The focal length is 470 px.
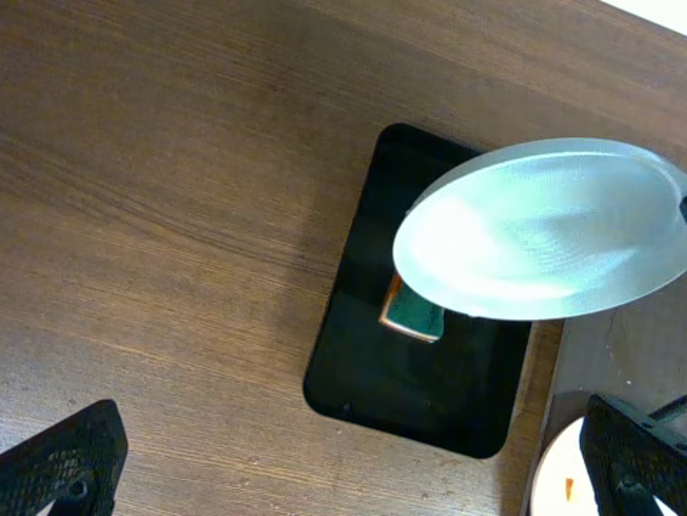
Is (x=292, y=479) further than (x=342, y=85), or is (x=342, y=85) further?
(x=342, y=85)

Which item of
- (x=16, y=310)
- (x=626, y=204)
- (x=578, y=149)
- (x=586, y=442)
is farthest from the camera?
(x=16, y=310)

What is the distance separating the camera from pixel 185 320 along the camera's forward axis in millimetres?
412

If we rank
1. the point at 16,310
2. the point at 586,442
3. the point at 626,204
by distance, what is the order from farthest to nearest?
the point at 16,310
the point at 626,204
the point at 586,442

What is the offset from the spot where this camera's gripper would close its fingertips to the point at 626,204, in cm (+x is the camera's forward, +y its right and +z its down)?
(16.9, 16.2, -6.5)

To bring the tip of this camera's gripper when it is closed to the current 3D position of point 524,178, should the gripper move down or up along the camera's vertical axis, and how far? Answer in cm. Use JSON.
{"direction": "up", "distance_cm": 7.8}

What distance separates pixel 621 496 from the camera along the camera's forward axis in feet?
0.269

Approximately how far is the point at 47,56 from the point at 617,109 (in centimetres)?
59.2

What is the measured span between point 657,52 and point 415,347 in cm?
46.4

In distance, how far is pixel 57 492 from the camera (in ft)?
0.248

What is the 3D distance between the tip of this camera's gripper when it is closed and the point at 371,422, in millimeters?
348

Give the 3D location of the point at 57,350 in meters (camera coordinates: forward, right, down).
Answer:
(0.393, -0.239, 0.077)

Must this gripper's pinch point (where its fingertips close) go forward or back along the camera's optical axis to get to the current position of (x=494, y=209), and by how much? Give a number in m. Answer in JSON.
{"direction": "forward", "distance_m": 0.183}

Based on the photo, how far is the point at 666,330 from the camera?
0.484 meters

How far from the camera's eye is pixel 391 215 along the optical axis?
45.6cm

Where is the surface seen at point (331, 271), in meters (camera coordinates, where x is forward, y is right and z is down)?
(0.439, -0.011, 0.013)

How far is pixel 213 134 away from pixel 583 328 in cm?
41.5

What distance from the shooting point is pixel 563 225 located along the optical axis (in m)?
0.290

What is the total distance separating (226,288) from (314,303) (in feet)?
0.262

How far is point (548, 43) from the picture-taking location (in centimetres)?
52.0

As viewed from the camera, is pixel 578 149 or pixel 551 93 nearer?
pixel 578 149

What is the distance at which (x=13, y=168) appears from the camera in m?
0.411

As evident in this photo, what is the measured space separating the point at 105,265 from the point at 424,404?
31.2 cm

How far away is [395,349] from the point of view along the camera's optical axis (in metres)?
0.436

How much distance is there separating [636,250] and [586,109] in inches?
11.28

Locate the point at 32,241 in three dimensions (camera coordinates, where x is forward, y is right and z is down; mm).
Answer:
(404, -267, -14)
